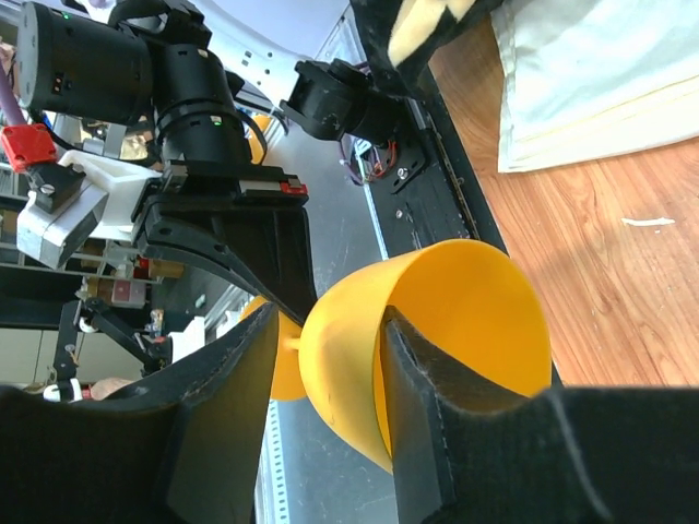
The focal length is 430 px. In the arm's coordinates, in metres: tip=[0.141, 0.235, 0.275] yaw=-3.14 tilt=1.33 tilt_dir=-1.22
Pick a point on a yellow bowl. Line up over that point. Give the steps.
Yellow bowl: pixel (460, 289)
Going straight down, the gripper lands at: (477, 331)
Gap right in the image ≈ 0.002 m
Gap up in the image ≈ 0.018 m
Image right, in the arm's axes = (cos(yaw), sin(yaw)) = (cos(-3.14), sin(-3.14)) = (-1.000, -0.002)
Image up, in the arm's axes = (-sin(yaw), cos(yaw)) = (0.002, -1.000)
Move = gap right × image right + gap up × image up = 0.002 × (-1.000, -0.002) + 0.018 × (0.002, -1.000) = (-0.002, -0.018) m
New position = tip + move = (0.141, 0.235) + (-0.002, -0.018) = (0.139, 0.217) m
Distance to move = √((-0.002)² + (-0.018)²) = 0.018 m
Lined up before the move (within 0.02 m)? 0.018 < 0.02, so yes
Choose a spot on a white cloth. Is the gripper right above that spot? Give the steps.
White cloth: pixel (603, 71)
Going straight down, the gripper lands at: (477, 331)
Gap right in the image ≈ 0.018 m
Gap up in the image ≈ 0.215 m
Image right, in the arm's axes = (cos(yaw), sin(yaw)) = (cos(-3.14), sin(-3.14)) = (-1.000, -0.002)
Image up, in the arm's axes = (-sin(yaw), cos(yaw)) = (0.002, -1.000)
Move = gap right × image right + gap up × image up = 0.018 × (-1.000, -0.002) + 0.215 × (0.002, -1.000) = (-0.018, -0.215) m
New position = tip + move = (0.141, 0.235) + (-0.018, -0.215) = (0.123, 0.020) m
Distance to move = √((-0.018)² + (-0.215)²) = 0.216 m
Lined up (within 0.02 m)? 0.216 ≥ 0.02, so no
